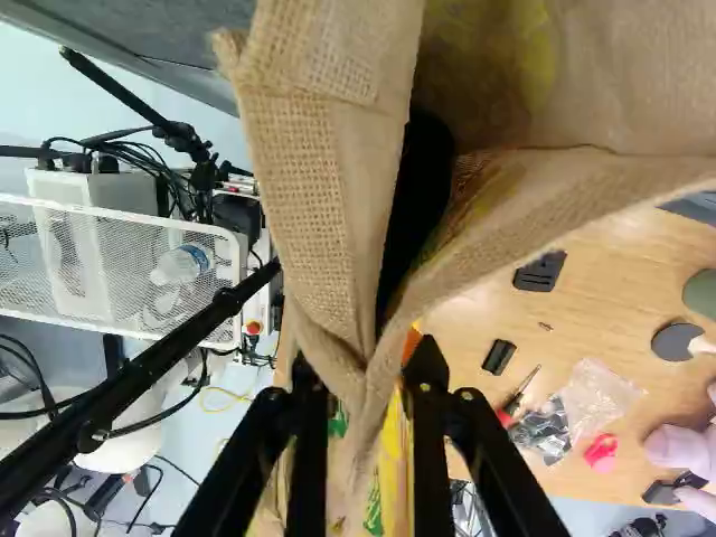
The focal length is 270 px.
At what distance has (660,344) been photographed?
42.5 cm

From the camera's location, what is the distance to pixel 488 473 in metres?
0.10

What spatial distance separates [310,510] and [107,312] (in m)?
0.70

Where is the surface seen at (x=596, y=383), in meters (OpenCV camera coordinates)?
(0.398, 0.181, 0.461)

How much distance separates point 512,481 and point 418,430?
0.114 feet

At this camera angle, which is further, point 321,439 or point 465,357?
point 465,357

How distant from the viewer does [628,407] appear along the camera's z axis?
480mm

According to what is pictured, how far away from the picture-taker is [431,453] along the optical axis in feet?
0.32

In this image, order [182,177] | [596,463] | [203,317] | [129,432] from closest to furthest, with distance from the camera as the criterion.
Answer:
[203,317] → [129,432] → [596,463] → [182,177]

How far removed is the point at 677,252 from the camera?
1.243 feet

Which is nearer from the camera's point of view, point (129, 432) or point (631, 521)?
point (129, 432)

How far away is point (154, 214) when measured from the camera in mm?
614

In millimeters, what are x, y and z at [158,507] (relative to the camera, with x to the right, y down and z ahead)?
(-1389, 1505, 1705)

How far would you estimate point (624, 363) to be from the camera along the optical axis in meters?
0.45

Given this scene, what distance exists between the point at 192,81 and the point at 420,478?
1.895ft

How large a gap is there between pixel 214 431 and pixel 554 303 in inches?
68.16

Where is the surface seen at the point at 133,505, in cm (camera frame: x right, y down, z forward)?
(-162.7, 156.3, 177.3)

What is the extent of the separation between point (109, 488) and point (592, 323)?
2.18 meters

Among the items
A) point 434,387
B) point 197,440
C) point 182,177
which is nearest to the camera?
point 434,387

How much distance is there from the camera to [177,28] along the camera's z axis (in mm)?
231

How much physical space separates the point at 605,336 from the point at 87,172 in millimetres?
966

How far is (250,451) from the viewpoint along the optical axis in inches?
3.92

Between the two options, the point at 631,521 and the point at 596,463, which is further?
the point at 631,521
